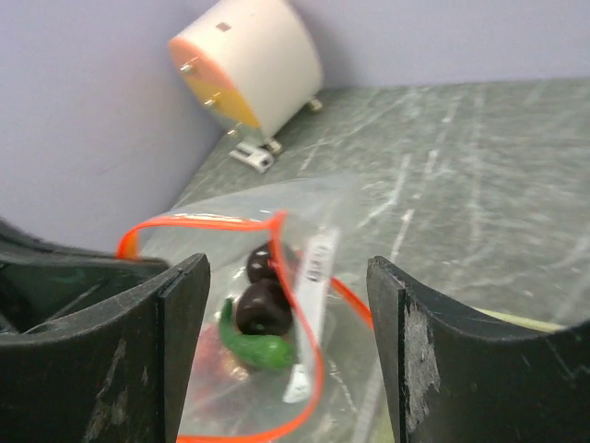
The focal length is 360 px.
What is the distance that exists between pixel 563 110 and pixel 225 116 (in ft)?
1.84

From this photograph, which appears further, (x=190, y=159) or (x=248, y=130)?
(x=190, y=159)

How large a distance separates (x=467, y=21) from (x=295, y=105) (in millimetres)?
310

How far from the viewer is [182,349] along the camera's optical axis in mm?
114

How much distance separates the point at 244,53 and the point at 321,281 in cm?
46.9

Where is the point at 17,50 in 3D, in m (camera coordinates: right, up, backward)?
(-0.442, 0.262, -0.559)

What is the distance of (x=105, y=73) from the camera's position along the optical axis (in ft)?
2.17

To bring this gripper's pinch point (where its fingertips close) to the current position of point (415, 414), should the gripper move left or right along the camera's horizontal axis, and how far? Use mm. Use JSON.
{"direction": "right", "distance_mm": 31}

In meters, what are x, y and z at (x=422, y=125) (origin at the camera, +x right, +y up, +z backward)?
(0.201, 0.155, -0.602)

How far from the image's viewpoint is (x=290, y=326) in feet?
1.18

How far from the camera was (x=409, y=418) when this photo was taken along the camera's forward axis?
94mm

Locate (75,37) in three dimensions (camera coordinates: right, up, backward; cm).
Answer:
(-39.0, 31.2, -61.6)

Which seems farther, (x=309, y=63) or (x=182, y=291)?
(x=309, y=63)

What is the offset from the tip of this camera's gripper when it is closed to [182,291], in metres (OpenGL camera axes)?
(-0.035, -0.006, 0.035)

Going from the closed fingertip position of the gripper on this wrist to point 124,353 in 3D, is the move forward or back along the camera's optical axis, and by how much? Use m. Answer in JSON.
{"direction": "back", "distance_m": 0.073}

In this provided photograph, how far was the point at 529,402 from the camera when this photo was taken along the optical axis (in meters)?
0.05

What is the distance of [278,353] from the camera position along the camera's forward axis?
302 mm

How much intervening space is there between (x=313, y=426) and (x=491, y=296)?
0.25 m

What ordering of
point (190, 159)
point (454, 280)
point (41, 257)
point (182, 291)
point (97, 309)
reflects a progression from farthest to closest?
point (190, 159) > point (454, 280) > point (41, 257) > point (182, 291) > point (97, 309)

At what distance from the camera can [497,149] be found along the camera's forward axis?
1.688 ft

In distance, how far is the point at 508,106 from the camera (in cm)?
54.9

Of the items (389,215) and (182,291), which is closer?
(182,291)

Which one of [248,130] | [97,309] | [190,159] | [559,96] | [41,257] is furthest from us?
[190,159]

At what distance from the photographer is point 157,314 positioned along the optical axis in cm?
9.4

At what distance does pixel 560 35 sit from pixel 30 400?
25.79 inches

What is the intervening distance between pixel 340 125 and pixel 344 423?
50.1 cm

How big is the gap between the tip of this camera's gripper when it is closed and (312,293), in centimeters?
7.8
